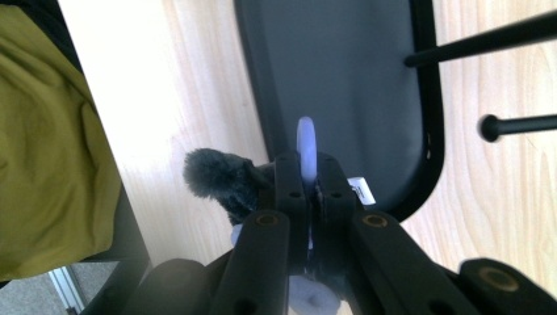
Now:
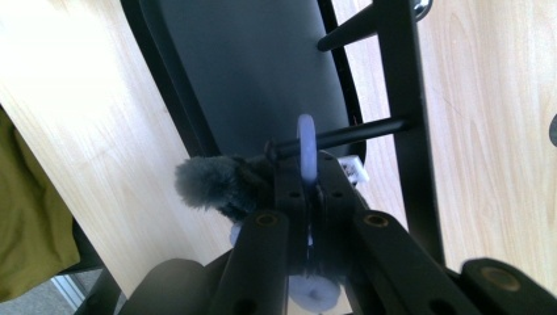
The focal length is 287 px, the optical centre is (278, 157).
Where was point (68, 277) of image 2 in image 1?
[65, 270]
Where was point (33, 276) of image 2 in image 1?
[64, 256]
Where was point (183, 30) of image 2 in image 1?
[278, 31]
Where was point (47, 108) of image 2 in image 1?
[130, 88]
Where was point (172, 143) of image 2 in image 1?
[244, 138]
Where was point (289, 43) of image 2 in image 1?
[377, 56]
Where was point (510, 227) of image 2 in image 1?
out of view
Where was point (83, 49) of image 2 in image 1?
[177, 36]
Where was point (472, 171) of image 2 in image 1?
[536, 203]
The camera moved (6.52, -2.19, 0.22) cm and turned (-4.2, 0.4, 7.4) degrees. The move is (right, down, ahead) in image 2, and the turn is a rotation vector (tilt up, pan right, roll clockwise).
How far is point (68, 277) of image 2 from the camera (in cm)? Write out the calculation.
In image 1: (65, 270)
Lens distortion: small
Without the rotation = (65, 270) rotated by (4.2, -0.4, -7.4) degrees = (83, 273)
Shift in x = 83 - 68 = 15 px
Pixels from centre = 83 - 278 = -195 px
Depth = (focal length * move right - pixels from centre * move ahead) / shift = (287 * 6.52 - (-195) * 0.22) / 15 = (1871.24 - (-42.9)) / 15 = 1914.14 / 15 = 127.6 cm
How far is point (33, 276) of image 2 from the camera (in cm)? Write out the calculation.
In image 1: (64, 256)
Lens distortion: small
Without the rotation = (64, 256) rotated by (4.2, -0.4, -7.4) degrees = (79, 260)
Shift in x = 79 - 33 = 46 px
Pixels from centre = 79 - 278 = -199 px
Depth = (focal length * move right - pixels from centre * move ahead) / shift = (287 * 6.52 - (-199) * 0.22) / 46 = (1871.24 - (-43.78)) / 46 = 1915.02 / 46 = 41.6 cm
